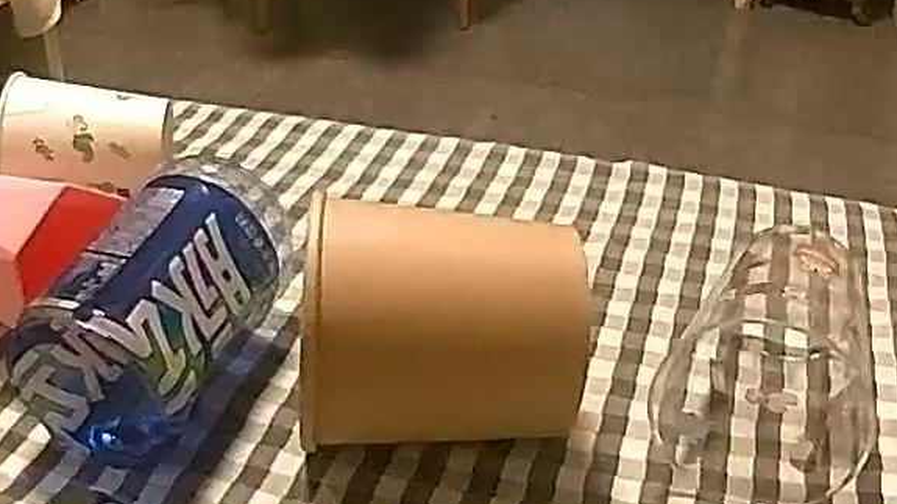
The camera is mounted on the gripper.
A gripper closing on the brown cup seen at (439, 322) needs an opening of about 88 millimetres.
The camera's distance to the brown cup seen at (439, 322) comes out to 285 millimetres.
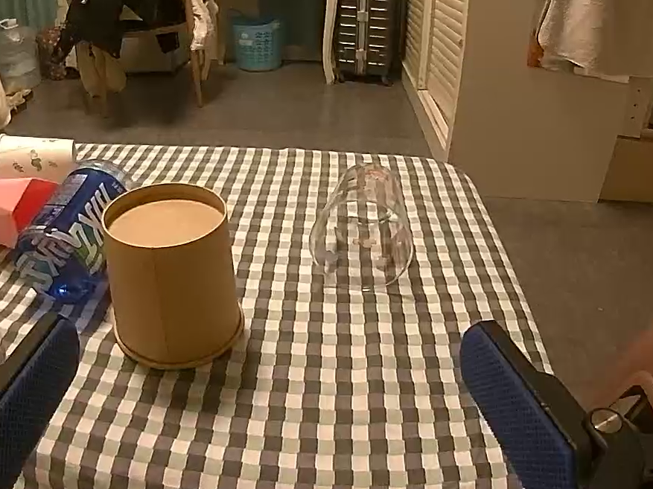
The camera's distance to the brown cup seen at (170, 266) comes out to 235 millimetres.
